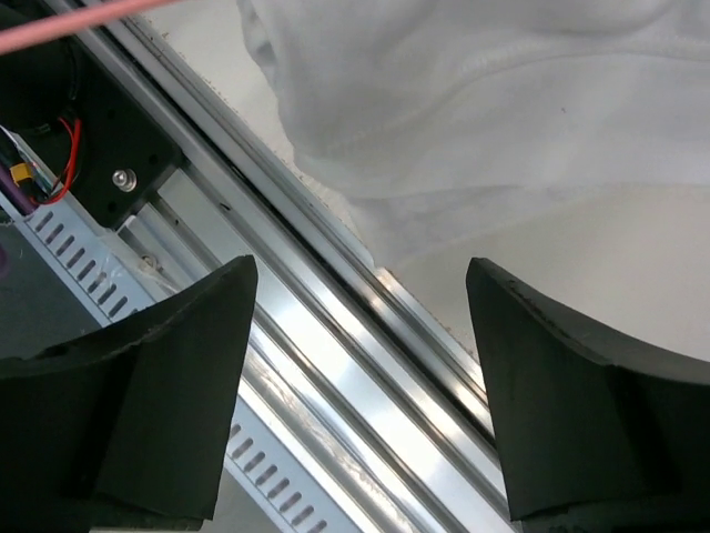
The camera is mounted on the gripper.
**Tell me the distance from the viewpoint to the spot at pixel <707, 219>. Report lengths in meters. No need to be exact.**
0.24

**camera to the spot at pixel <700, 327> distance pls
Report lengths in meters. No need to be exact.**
0.24

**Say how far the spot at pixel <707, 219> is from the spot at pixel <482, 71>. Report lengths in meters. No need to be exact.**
0.15

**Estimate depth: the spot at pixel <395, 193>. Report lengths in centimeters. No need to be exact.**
27

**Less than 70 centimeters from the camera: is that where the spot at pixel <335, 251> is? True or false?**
True.

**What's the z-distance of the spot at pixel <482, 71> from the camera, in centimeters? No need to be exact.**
26

